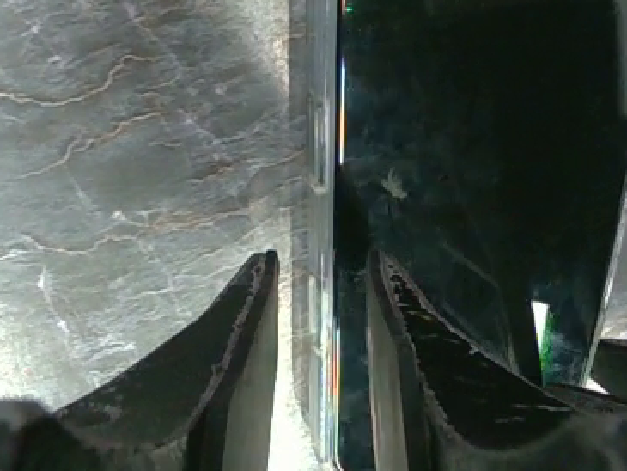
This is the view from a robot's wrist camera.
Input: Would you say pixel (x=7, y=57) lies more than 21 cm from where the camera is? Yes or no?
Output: No
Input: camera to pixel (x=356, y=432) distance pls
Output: Around 18.3 cm.
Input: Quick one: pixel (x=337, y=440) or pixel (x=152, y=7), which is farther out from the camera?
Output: Pixel (x=337, y=440).
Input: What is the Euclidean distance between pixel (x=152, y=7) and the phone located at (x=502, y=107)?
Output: It comes to 7.1 cm.
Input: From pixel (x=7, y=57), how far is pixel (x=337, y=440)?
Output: Roughly 11.4 cm in a straight line.
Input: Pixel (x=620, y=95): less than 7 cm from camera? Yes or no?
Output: No
